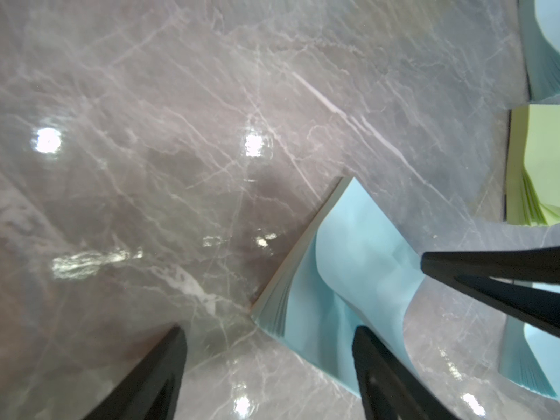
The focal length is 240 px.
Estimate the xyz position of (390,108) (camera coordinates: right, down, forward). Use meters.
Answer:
(0.058, -0.050, 0.126)

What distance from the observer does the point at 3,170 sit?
0.228 feet

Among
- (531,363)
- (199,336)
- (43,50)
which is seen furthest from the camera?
(531,363)

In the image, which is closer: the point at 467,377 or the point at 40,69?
the point at 40,69

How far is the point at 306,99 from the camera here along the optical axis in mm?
107

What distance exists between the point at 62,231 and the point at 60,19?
6.4cm

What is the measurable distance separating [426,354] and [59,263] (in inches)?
8.08

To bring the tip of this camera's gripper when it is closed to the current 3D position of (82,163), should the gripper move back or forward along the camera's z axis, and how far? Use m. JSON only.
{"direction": "back", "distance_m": 0.019}

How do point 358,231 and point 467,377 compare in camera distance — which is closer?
point 358,231

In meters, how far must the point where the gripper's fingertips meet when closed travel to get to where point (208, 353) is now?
0.030

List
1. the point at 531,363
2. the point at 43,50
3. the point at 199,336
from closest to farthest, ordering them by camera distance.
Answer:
the point at 43,50 → the point at 199,336 → the point at 531,363

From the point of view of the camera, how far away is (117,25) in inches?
3.01

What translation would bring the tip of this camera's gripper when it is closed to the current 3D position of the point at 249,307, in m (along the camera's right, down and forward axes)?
(-0.010, -0.008, 0.011)

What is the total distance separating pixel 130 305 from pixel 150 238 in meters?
0.025

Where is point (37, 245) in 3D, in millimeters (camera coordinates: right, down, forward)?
(-81, 11, 75)

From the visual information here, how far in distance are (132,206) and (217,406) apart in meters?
0.091

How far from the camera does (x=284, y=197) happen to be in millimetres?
108

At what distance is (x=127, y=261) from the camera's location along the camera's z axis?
8.6 centimetres

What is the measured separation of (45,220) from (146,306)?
0.044m

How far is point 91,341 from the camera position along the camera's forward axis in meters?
0.084

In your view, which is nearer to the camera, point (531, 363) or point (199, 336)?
point (199, 336)

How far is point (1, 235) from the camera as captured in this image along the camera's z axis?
7.1cm

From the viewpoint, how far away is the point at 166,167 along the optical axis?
0.087 m

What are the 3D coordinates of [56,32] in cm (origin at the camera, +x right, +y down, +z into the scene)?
(-7.1, -5.3, 7.1)

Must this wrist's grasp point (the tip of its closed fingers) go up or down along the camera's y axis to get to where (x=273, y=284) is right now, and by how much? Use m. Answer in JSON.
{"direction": "up", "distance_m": 0.018}

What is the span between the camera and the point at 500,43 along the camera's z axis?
0.155 metres

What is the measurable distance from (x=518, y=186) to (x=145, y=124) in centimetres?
23.0
